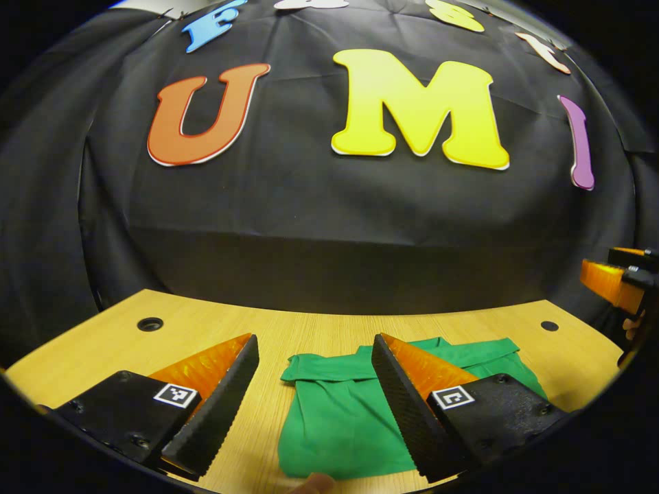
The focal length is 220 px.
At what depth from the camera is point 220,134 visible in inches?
13.52

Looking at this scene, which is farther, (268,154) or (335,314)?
(335,314)

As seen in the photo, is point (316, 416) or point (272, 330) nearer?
point (316, 416)

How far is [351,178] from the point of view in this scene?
14.74 inches

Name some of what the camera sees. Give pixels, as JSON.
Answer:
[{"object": "green shirt", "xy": [341, 412]}, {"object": "wooden table", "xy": [94, 350]}]

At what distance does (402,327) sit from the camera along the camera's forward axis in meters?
0.408

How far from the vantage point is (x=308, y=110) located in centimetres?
35.1

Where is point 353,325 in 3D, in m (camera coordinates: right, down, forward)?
(0.049, 0.181, 0.419)

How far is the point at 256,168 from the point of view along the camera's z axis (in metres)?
0.369

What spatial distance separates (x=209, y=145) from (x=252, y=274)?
0.312 m

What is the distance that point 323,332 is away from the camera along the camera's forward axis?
0.399 metres

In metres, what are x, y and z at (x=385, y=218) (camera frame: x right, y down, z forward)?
(0.100, -0.058, 0.380)

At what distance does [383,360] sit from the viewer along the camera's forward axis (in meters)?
0.115

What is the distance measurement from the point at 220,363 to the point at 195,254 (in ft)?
1.249

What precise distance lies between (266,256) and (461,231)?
378 mm

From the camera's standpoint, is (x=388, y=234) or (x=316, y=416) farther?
(x=388, y=234)

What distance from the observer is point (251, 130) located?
0.349 meters

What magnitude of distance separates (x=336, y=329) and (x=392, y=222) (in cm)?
25.7
